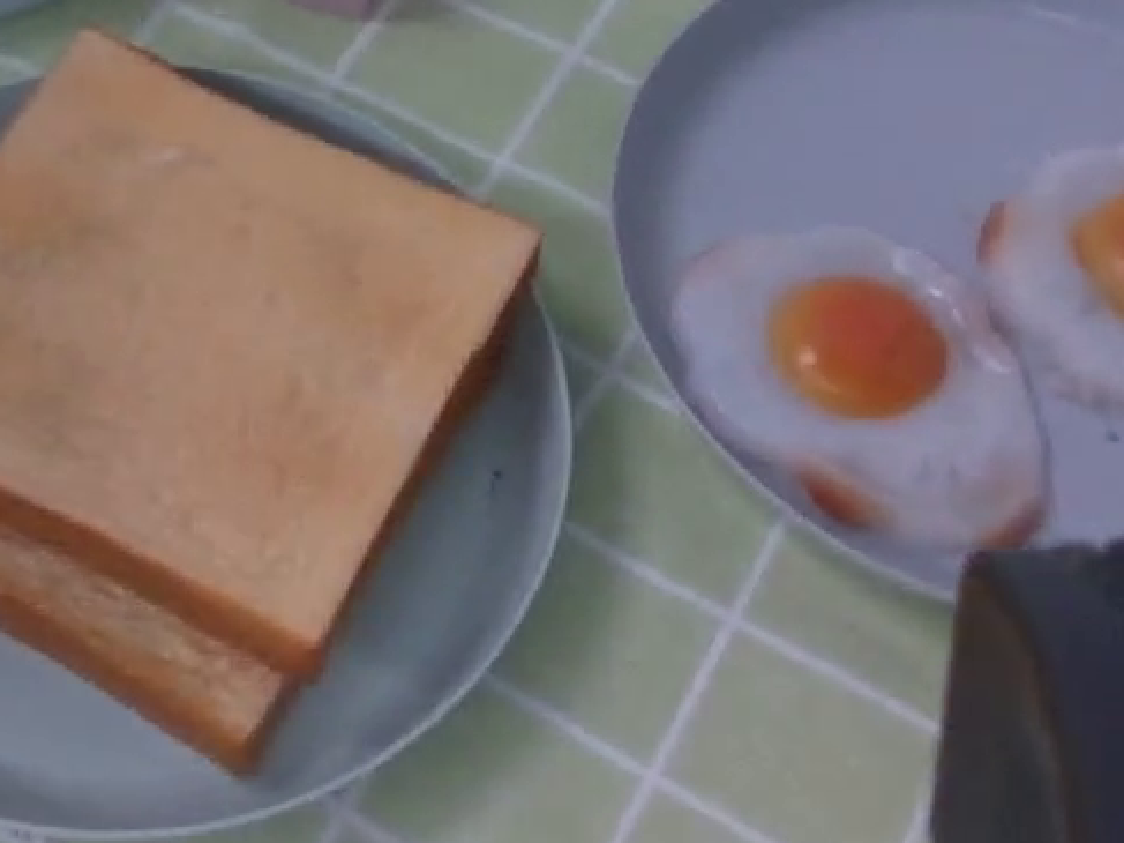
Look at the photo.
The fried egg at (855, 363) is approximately 3.6 inches in width.
